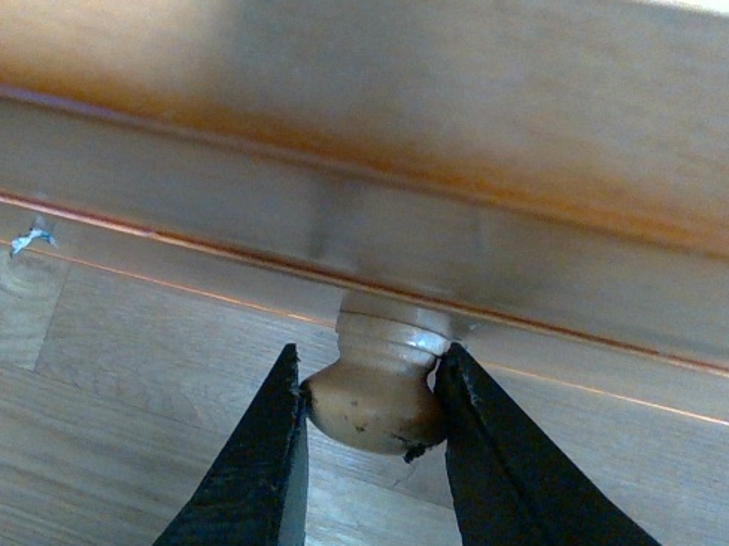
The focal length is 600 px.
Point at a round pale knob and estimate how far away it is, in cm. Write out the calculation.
Position in the image: (371, 400)
Opposite edges: (363, 448), (394, 321)
Size in the image = √((394 − 363)² + (448 − 321)²) = 131 px
True size ≈ 1.9 cm
Distance = focal length × true size / size in the image = 600 × 1.9 / 131 = 8.7 cm
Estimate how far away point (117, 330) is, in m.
0.41
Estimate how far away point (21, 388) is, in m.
0.41
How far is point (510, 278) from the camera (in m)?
0.08
